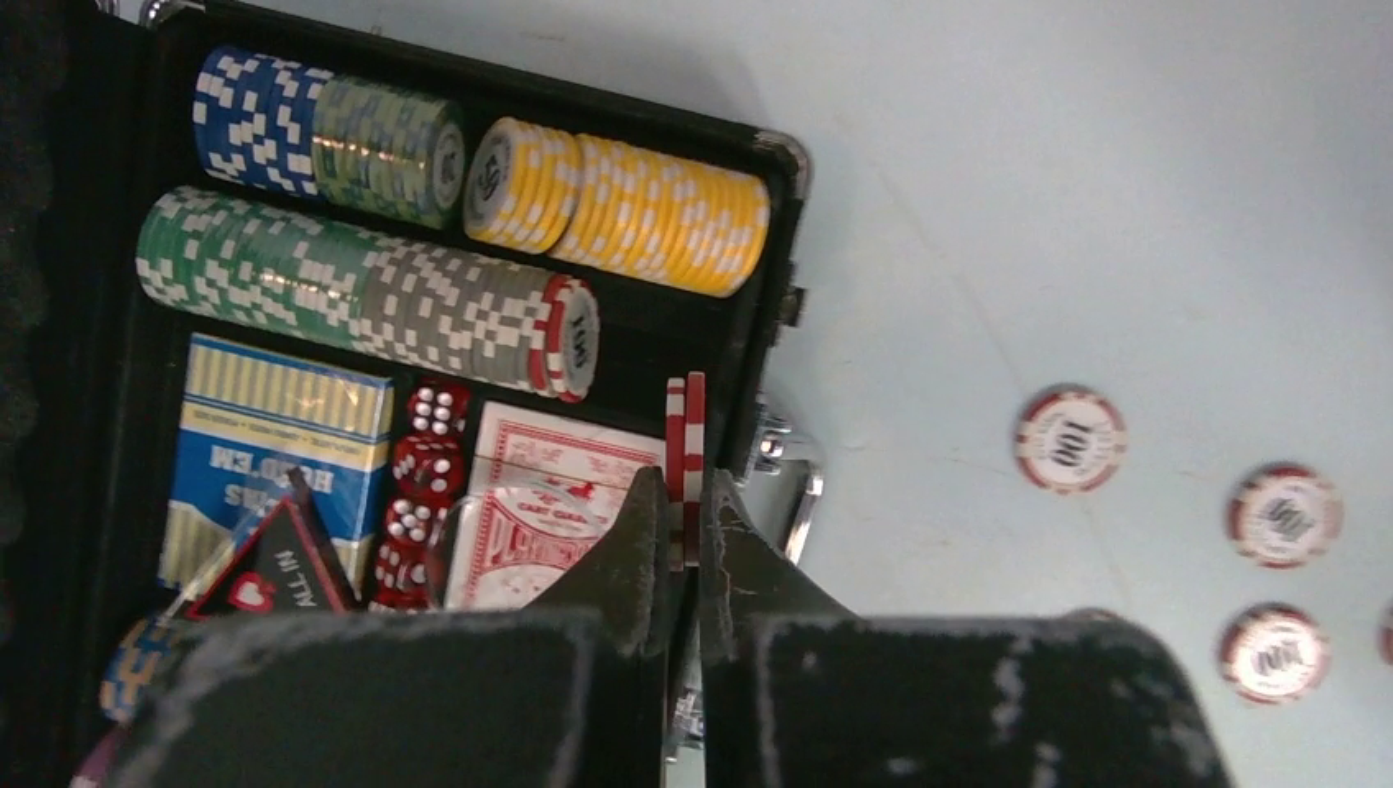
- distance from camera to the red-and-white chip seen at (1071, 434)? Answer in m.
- approximately 0.264 m
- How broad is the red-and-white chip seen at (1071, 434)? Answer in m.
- approximately 0.043 m
